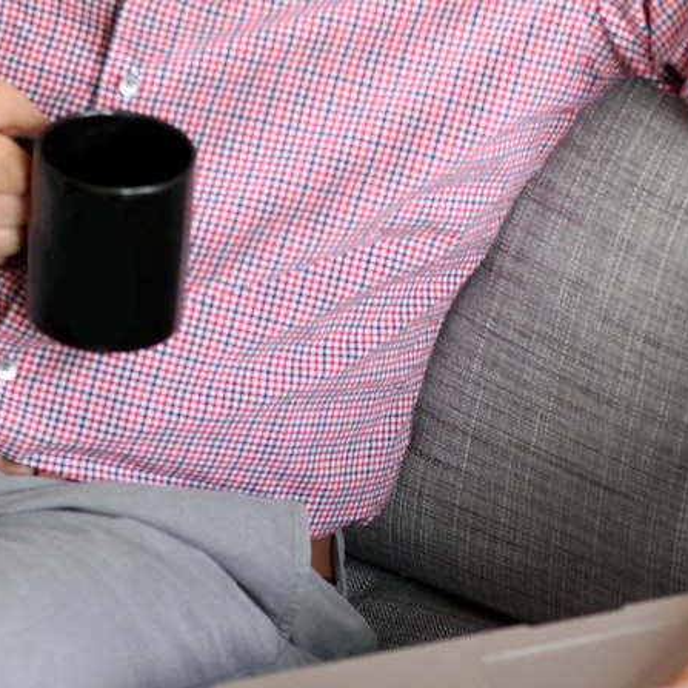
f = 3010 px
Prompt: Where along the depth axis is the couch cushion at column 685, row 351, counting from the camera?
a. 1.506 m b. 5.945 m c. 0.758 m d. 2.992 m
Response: a.

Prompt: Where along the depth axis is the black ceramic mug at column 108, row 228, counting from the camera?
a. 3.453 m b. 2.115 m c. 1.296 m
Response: c.

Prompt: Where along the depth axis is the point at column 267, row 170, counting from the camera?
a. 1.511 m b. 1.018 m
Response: a.

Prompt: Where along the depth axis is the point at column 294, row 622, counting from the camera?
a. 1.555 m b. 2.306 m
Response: a.

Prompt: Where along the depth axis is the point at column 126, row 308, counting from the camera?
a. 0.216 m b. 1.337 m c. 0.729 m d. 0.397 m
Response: b.

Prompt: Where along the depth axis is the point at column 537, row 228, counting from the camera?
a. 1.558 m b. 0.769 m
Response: a.

